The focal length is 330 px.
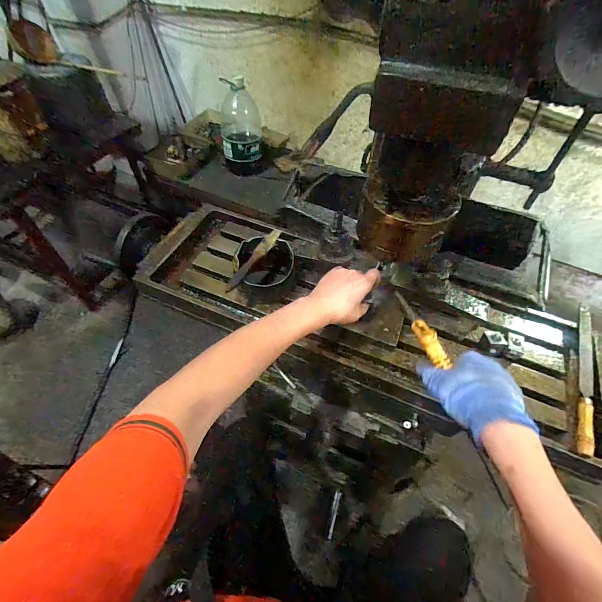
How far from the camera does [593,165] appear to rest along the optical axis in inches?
50.53

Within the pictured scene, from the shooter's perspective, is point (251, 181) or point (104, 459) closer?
point (104, 459)

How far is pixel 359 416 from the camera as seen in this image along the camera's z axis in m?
0.628

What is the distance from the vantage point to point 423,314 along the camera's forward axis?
545mm

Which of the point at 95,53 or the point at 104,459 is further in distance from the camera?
the point at 95,53

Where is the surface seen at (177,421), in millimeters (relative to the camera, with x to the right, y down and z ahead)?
(-105, 102, 280)

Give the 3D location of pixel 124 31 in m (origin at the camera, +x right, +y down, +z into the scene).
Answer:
(-0.836, -1.272, 1.563)

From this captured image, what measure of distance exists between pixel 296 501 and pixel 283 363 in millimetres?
248

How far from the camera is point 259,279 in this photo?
1.846 feet

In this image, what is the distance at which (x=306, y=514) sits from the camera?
0.593 metres

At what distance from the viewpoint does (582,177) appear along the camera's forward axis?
133.5cm

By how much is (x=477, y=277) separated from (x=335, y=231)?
0.264m

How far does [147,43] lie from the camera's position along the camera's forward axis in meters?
1.648

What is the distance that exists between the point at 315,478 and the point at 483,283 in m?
0.463

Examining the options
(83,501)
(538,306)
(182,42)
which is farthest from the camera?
(182,42)

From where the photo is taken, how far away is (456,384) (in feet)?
1.159

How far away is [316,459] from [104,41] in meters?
1.993

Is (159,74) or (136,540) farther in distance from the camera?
(159,74)

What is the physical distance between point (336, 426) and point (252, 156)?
4.338 ft

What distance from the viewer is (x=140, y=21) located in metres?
1.582

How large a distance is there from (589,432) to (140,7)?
2229mm

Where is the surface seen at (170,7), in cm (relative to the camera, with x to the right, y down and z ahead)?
(-63.8, -144.0, 162.0)

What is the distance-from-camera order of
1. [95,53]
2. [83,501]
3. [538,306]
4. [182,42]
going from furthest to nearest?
[182,42], [95,53], [538,306], [83,501]
